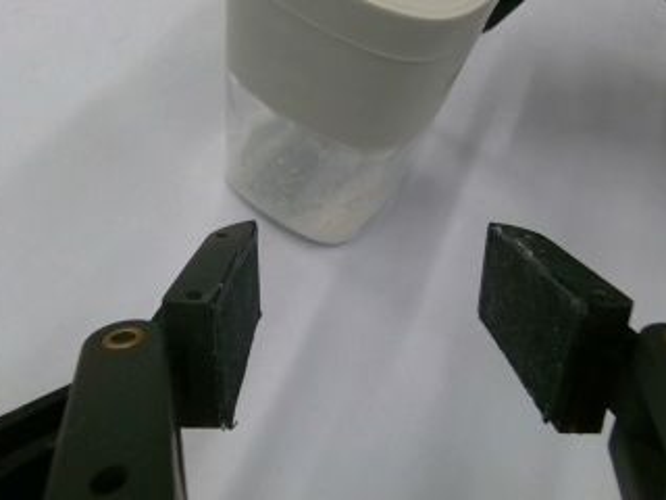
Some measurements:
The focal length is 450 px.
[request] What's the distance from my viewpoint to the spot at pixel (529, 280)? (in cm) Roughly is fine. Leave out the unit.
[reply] 9
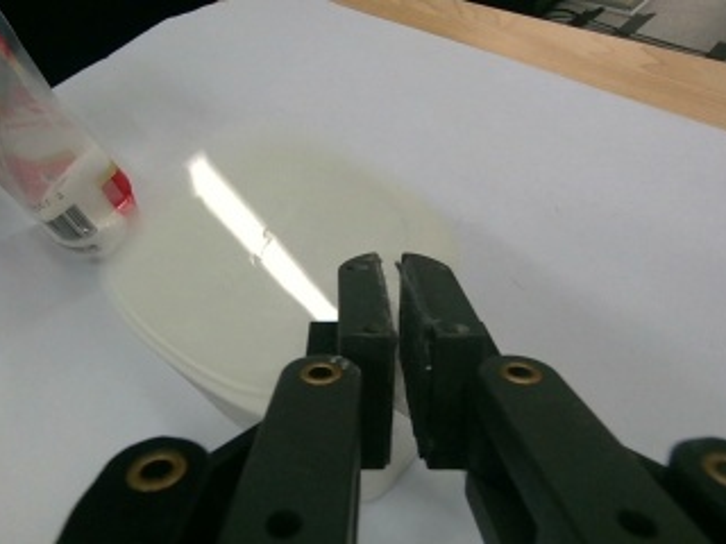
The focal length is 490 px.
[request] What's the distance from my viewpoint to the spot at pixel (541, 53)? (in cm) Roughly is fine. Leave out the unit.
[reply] 39
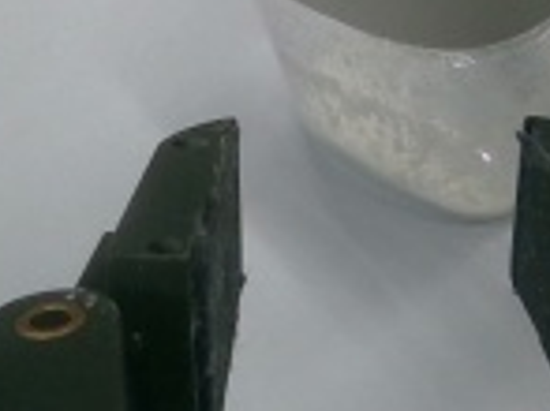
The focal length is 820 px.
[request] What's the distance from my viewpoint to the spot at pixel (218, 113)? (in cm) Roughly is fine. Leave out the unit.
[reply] 23
